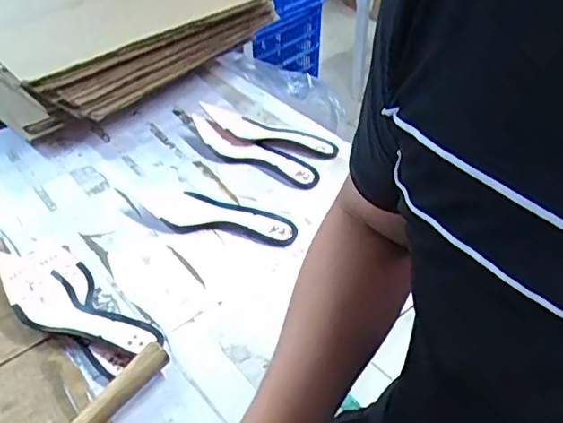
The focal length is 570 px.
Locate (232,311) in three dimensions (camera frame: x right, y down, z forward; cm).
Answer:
(-6.3, 12.9, 73.6)

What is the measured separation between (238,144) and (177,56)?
213 millimetres

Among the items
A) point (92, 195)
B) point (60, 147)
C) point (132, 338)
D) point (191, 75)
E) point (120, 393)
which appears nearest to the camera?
point (120, 393)

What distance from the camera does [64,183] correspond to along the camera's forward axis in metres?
0.93

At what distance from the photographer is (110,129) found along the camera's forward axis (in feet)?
3.31

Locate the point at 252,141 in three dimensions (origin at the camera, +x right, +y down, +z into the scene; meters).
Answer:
(-0.050, -0.122, 0.990)

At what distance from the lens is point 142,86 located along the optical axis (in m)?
1.01

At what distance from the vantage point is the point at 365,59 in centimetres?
245.8

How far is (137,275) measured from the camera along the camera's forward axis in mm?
776

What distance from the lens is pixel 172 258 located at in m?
0.80

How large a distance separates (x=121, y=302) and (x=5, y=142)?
1.507 feet

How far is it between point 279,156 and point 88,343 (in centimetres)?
43.2

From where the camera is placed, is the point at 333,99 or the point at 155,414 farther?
the point at 333,99

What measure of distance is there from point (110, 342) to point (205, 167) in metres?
0.36

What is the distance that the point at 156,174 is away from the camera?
36.97 inches

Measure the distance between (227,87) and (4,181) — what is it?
448 millimetres

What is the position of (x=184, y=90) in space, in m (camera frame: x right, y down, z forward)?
(-0.198, -0.247, 1.163)

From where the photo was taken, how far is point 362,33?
238.2 centimetres

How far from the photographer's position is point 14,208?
0.86 metres

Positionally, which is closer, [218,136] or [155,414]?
[155,414]

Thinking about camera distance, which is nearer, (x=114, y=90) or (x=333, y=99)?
(x=114, y=90)

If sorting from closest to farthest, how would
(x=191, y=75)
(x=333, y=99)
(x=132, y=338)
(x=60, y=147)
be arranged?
(x=132, y=338) → (x=60, y=147) → (x=191, y=75) → (x=333, y=99)

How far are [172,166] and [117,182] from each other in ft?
0.30
